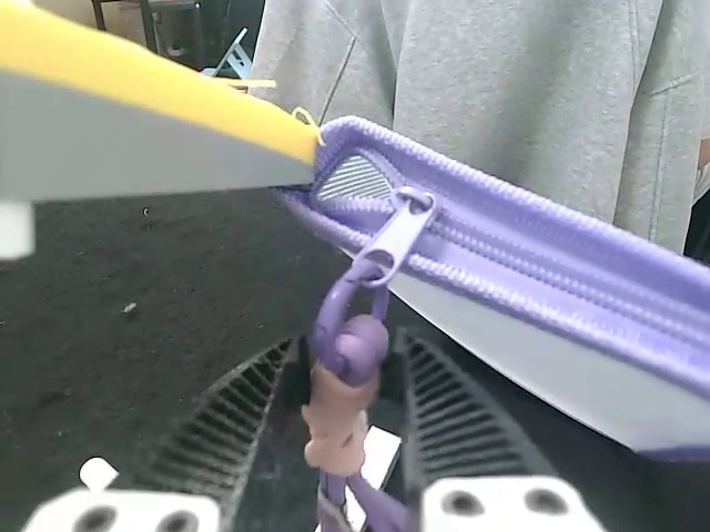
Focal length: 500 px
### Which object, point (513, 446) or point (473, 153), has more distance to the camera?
Point (473, 153)

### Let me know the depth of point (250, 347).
0.312 m

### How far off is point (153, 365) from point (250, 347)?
0.056 m

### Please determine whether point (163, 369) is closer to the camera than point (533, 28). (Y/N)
Y

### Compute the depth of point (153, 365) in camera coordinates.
0.298 m

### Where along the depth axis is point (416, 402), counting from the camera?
0.101 m

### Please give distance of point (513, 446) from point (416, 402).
0.020 m

